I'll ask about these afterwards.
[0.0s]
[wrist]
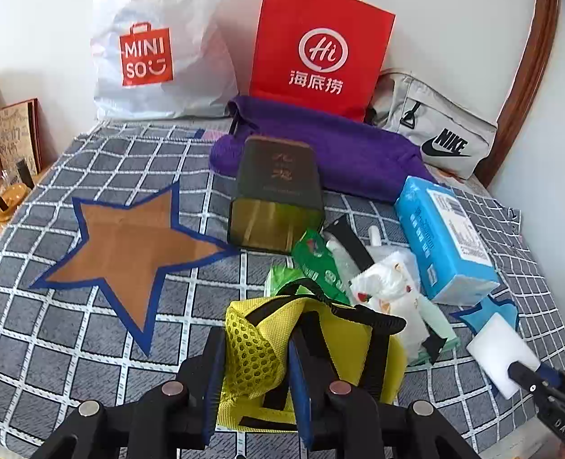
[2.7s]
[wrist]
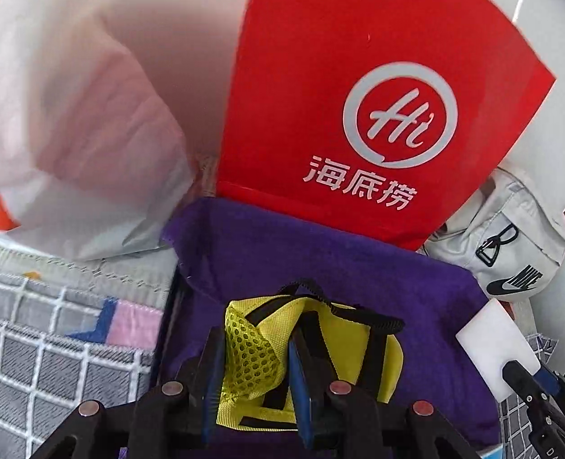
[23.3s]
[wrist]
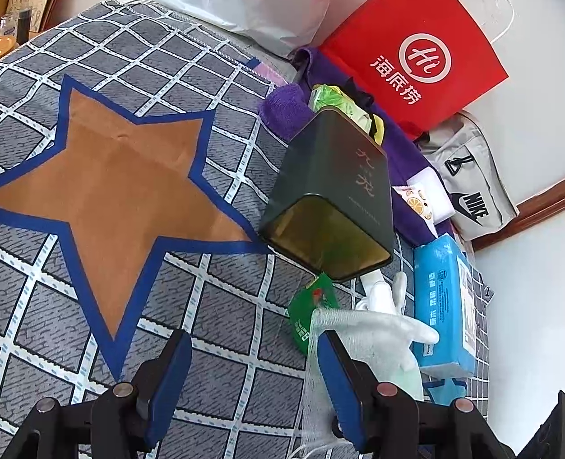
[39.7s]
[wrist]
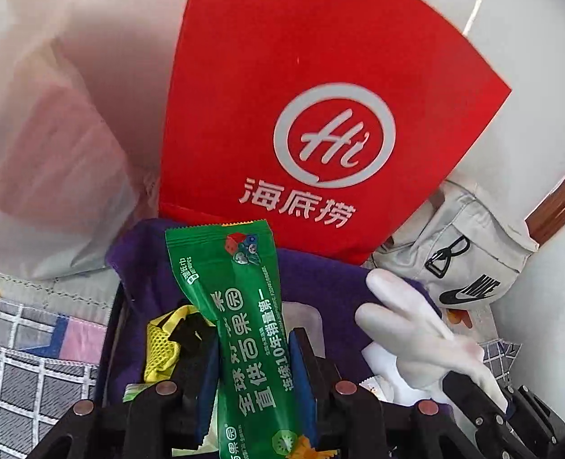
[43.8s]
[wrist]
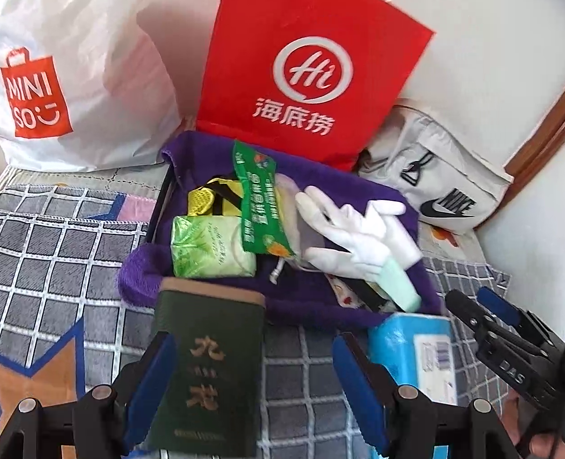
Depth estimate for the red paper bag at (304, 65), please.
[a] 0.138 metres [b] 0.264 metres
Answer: [b]
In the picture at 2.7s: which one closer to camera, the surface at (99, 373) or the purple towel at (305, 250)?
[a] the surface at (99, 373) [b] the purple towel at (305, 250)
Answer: [a]
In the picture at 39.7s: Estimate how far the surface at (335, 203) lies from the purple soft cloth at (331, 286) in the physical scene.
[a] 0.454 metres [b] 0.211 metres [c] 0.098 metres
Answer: [c]
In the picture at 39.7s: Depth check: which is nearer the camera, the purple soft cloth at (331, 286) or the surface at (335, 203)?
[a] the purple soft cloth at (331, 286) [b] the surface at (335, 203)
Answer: [b]
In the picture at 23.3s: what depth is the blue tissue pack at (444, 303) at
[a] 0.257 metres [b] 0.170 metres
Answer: [a]
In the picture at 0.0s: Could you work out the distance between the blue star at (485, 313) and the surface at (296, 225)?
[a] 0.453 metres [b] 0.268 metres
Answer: [b]
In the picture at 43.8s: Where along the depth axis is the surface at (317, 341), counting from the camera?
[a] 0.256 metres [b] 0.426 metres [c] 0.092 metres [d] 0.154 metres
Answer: [a]
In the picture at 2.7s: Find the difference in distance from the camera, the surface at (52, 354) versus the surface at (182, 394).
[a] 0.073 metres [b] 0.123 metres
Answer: [a]
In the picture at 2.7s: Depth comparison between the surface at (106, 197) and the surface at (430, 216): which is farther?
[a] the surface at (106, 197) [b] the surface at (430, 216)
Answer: [b]
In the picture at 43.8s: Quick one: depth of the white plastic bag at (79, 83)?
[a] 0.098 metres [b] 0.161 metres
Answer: [b]
